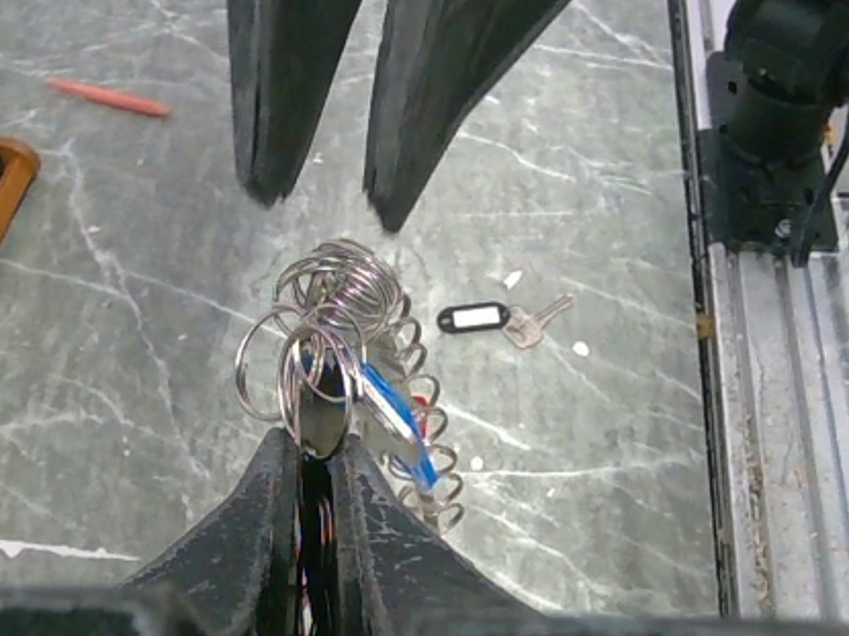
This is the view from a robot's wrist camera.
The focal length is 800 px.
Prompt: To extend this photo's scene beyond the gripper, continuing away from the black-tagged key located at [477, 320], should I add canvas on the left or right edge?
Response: left

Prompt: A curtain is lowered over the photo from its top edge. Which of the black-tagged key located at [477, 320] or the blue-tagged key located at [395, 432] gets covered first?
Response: the black-tagged key

